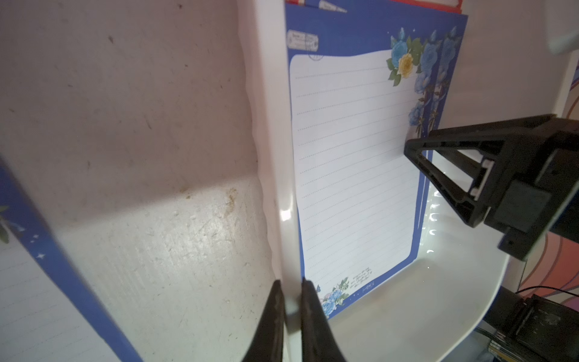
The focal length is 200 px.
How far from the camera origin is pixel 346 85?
0.15 m

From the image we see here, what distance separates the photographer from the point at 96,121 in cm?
9.9

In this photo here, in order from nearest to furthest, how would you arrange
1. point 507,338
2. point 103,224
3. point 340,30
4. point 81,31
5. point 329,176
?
point 81,31, point 103,224, point 340,30, point 329,176, point 507,338

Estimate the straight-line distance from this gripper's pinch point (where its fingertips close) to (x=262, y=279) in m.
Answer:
0.08

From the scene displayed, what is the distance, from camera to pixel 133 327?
0.13 meters

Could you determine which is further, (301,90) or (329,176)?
(329,176)

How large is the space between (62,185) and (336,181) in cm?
16.6

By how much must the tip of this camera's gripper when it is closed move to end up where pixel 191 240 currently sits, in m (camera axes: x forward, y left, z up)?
(0.039, 0.066, 0.012)

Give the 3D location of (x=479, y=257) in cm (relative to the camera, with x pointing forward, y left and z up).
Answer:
(22.6, -21.3, -8.4)

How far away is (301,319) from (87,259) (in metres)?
0.12

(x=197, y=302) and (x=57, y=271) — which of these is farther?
(x=197, y=302)

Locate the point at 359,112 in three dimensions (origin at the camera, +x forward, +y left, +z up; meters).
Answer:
(0.160, -0.054, 0.049)

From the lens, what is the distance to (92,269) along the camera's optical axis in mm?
114

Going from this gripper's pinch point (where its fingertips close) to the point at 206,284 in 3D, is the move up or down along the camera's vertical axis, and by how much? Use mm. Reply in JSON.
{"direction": "down", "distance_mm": 22}

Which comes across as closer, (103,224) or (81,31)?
(81,31)

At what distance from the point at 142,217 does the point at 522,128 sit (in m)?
0.23

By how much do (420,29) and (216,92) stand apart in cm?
16.7

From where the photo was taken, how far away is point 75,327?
0.12 m

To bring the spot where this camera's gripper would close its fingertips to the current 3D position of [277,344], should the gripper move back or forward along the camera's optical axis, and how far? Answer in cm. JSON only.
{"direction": "back", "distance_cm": 3.4}

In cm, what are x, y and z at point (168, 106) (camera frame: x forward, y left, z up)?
(11.0, 6.7, 3.6)

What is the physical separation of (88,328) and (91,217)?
67 millimetres

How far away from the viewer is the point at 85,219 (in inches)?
4.21

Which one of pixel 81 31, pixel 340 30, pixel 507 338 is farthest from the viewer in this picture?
pixel 507 338

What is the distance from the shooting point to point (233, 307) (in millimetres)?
163

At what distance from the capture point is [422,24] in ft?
0.53

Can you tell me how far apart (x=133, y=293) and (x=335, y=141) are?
0.17 metres

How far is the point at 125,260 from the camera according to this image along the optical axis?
12.0 centimetres
